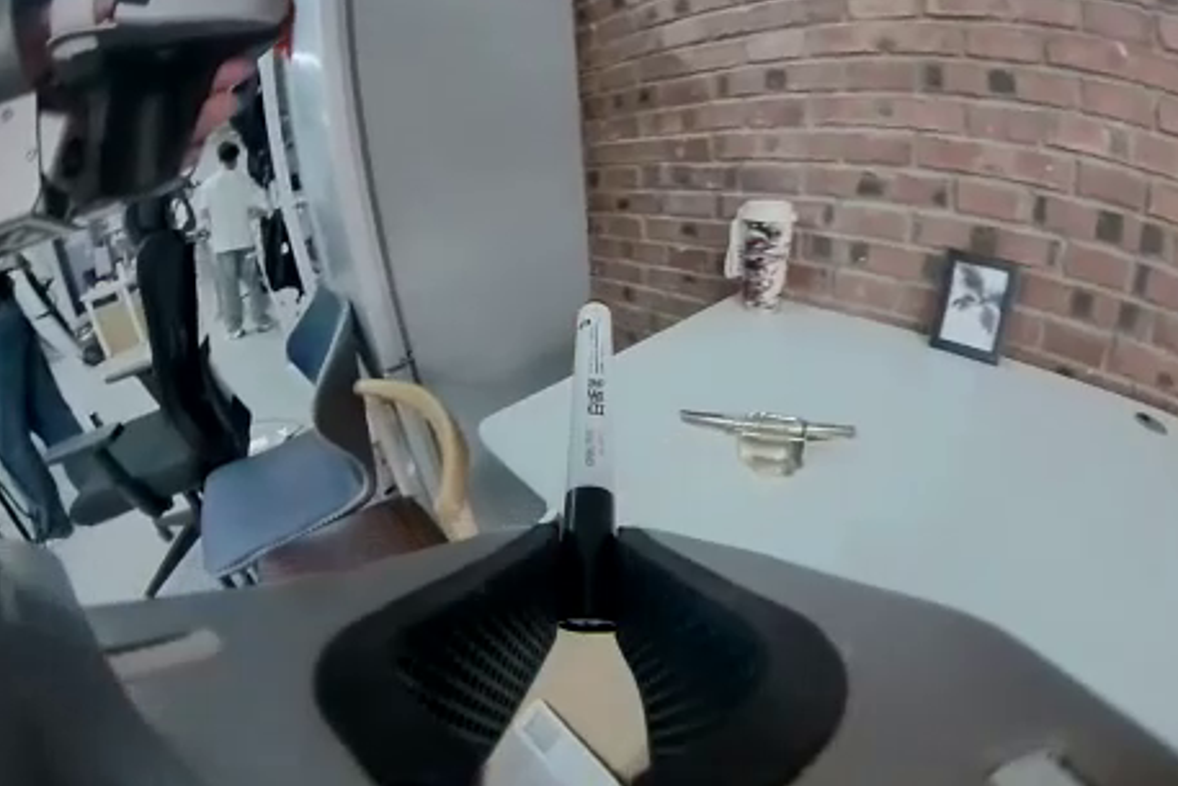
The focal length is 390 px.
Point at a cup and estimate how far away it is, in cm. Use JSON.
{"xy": [761, 228], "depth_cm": 55.6}
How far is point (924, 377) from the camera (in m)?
0.402
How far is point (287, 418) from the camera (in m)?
1.712
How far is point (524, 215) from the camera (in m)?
0.773
